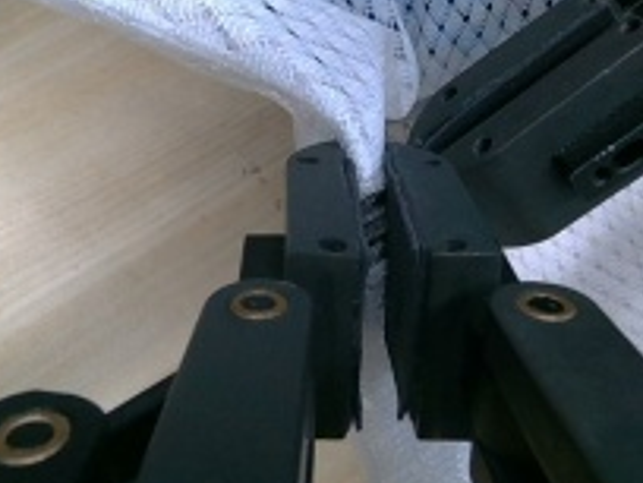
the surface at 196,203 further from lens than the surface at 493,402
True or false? True
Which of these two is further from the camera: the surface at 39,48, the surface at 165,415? The surface at 39,48 sits farther back.
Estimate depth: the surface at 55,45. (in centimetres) 18.7 centimetres from the camera.
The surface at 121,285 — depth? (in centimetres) 16.8 centimetres or so.
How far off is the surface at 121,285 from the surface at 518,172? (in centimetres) I'd say 10.3 centimetres.
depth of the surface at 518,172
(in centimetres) Maybe 10.8 centimetres.
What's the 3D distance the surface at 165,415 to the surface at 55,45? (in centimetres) That's roughly 15.6 centimetres.
